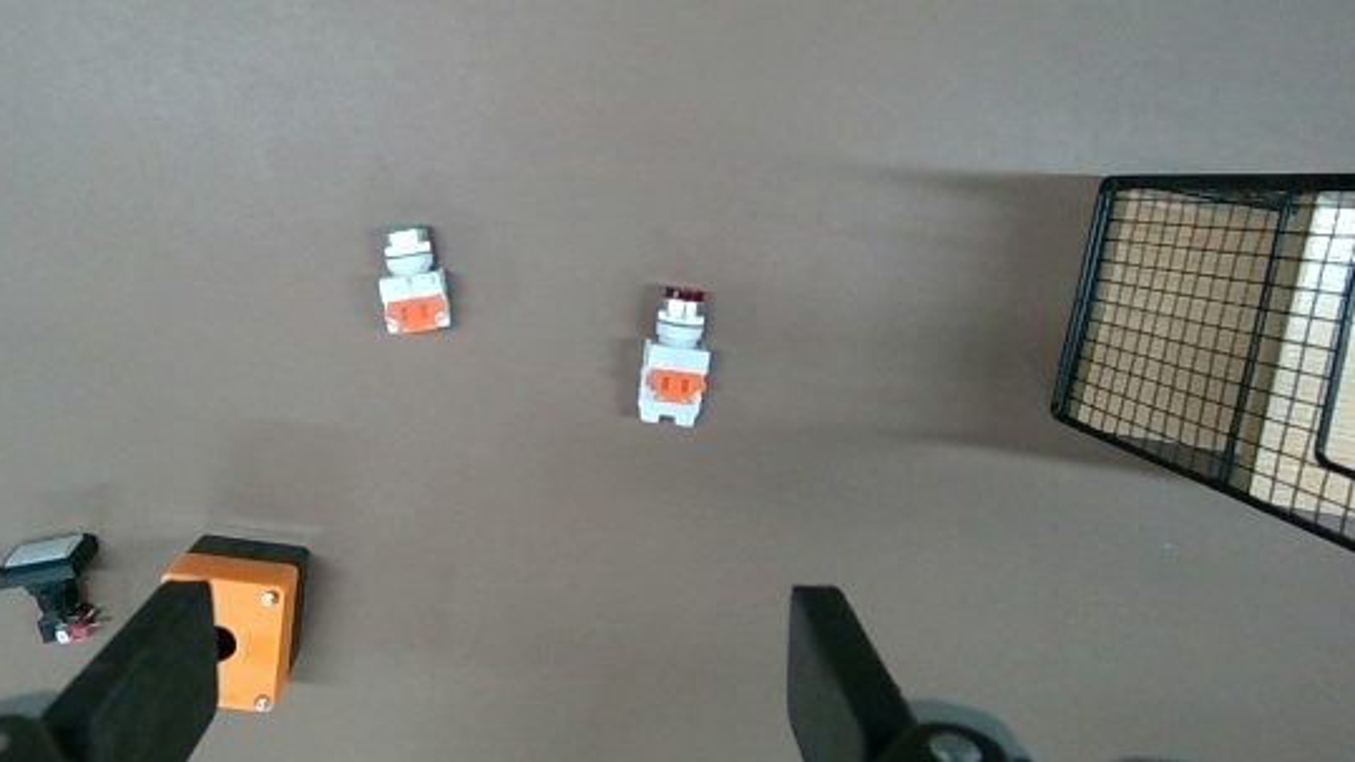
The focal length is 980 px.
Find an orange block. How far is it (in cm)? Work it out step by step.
Location: (257, 577)
Edge pixels: (219, 705), (240, 540)
Size in pixels = sqrt((240 - 219)^2 + (705 - 540)^2) = 166 px
True size: about 9.6 cm
Distance = focal length * true size / size in pixels = 980 * 9.6 / 166 = 56.7 cm
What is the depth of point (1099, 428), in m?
0.59
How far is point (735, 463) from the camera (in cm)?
62.1
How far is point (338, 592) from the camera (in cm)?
62.2
